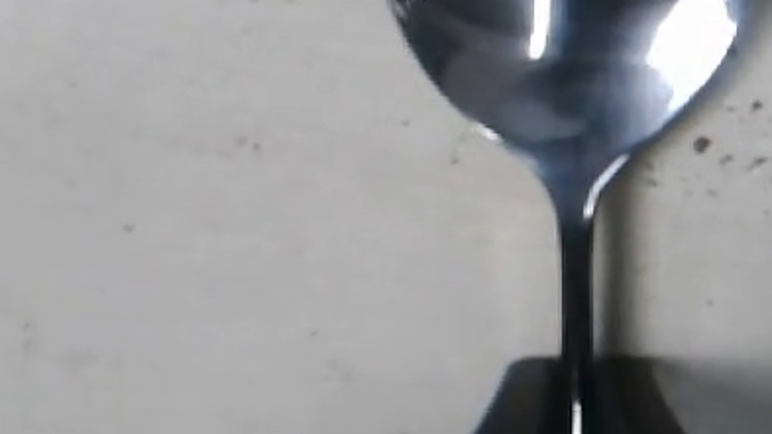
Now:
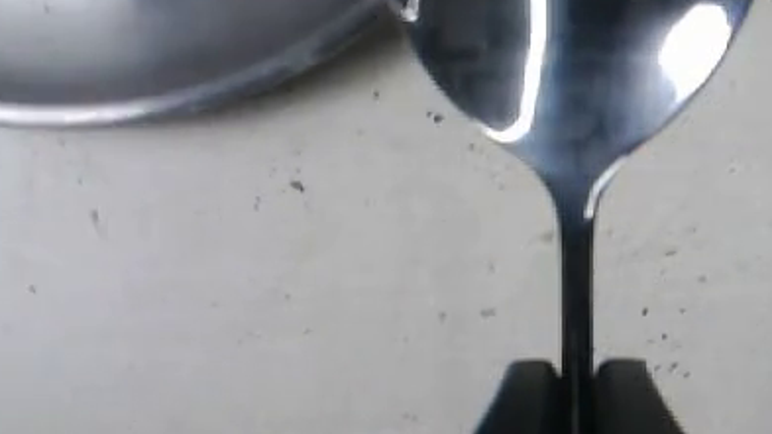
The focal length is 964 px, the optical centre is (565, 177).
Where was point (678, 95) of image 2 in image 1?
moved
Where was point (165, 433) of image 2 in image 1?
out of view
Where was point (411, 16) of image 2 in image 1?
moved
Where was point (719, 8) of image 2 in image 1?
moved
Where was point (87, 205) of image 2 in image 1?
out of view
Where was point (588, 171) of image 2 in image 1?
moved
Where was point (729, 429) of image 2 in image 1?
out of view
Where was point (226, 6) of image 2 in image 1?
out of view
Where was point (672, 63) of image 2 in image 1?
moved
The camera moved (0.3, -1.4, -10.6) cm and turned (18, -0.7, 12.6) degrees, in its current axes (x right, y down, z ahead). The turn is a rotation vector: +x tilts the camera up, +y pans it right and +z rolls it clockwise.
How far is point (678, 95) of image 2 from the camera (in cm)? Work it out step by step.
In image 1: it moved, so can't triangulate
Depth by eye ≈ 10.4 cm
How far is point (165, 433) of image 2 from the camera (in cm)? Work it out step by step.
In image 1: out of view, so can't triangulate
Depth by eye ≈ 21.1 cm
